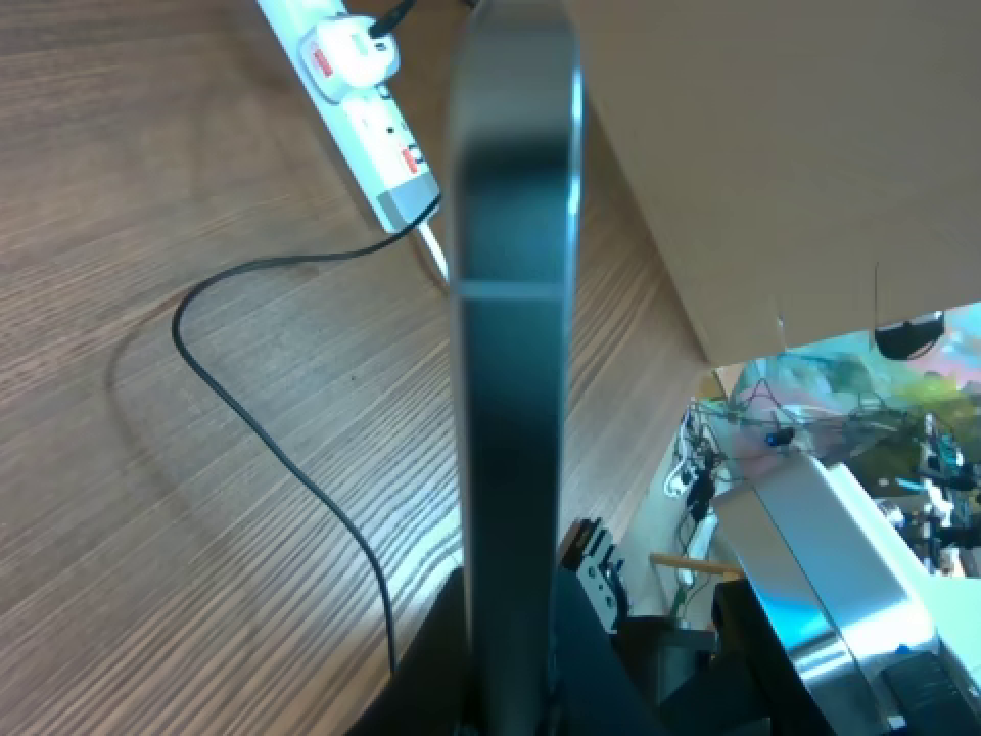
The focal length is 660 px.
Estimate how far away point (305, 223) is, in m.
0.461
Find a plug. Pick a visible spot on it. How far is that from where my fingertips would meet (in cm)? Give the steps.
Where the fingertips would meet: at (509, 604), depth: about 9.5 cm
Plug: at (354, 60), depth: about 45.3 cm
Ahead = object depth - fingertip depth = 45.3 - 9.5 = 35.8 cm
Right of the fingertips: about -11.0 cm
Down from the fingertips: about -24.7 cm
Total distance = sqrt(ahead^2 + right^2 + down^2) = sqrt(35.8^2 + (-11.0)^2 + (-24.7)^2) = 44.9 cm
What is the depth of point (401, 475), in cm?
48.0
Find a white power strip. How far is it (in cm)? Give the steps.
Location: (366, 123)
Edges: (323, 119), (386, 85)
Span in pixels = sqrt((386 - 323)^2 + (119 - 85)^2) = 72 px
Actual span: about 5.7 cm
Distance = focal length * actual span / span in pixels = 660 * 5.7 / 72 = 52.2 cm
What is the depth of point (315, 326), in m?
0.451
